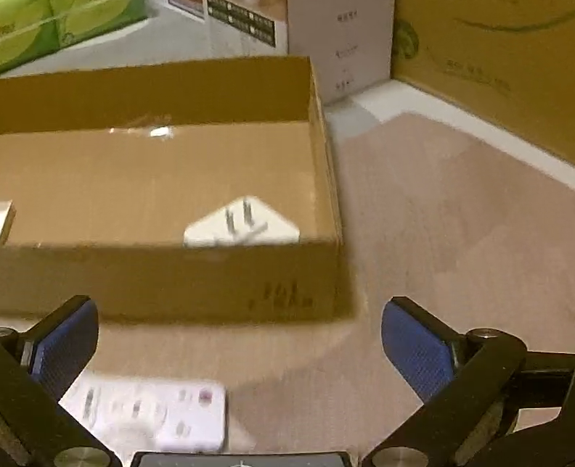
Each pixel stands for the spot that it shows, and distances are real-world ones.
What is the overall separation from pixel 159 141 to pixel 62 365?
0.357m

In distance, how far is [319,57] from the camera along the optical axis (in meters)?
0.440

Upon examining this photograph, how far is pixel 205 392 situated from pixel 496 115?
0.338 metres

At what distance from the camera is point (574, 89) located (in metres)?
0.370

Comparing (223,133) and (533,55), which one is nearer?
(533,55)

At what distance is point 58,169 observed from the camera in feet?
1.350

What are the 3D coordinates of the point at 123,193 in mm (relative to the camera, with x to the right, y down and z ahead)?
(-121, -28, 389)

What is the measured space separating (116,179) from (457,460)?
1.240 feet

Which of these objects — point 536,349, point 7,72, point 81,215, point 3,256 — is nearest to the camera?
point 3,256

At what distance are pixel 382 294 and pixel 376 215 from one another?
0.231 ft

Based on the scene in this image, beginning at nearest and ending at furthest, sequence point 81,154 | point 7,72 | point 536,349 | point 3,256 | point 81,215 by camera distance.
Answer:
point 3,256 < point 536,349 < point 81,215 < point 81,154 < point 7,72

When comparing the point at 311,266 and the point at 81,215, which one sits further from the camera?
the point at 81,215

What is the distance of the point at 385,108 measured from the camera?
47.4cm

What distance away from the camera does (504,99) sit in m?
0.429

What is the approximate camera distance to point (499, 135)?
44.1cm

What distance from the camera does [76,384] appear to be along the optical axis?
255 millimetres

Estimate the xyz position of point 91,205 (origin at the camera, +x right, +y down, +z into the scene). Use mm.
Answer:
(-144, -19, 381)

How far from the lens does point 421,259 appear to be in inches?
13.44

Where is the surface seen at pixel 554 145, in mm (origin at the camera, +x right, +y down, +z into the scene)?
(224, -68, 410)

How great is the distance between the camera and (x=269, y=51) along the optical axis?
43.1 centimetres

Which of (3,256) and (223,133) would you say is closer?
(3,256)

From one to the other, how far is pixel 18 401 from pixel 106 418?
0.195 m

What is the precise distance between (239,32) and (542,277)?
0.320 metres
